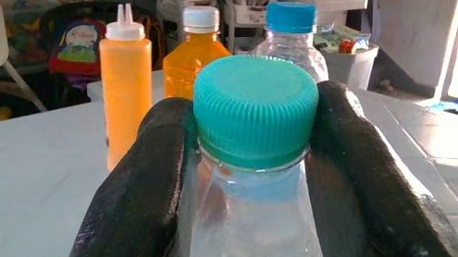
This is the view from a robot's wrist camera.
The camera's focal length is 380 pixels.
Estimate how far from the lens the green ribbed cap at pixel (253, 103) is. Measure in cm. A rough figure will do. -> 8 cm.
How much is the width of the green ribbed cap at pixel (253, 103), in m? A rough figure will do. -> 0.03 m.
